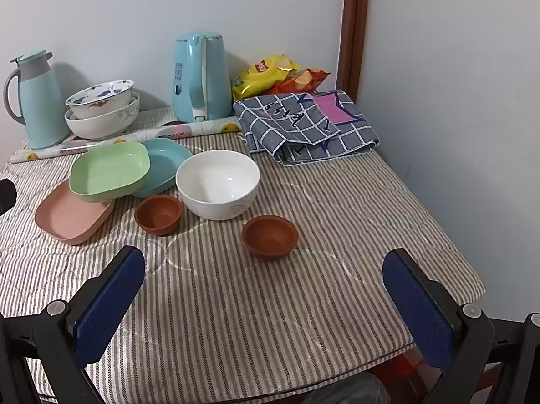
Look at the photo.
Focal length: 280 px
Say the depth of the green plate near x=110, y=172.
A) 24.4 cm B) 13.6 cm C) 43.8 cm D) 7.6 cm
C)
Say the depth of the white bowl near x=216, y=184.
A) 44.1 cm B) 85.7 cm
A)
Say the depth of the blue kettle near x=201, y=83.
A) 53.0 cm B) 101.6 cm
A)
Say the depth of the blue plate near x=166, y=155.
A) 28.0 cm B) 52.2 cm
B)
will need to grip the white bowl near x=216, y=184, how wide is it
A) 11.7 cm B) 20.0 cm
A)
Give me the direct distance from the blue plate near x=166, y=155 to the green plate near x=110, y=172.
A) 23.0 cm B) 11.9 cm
B)
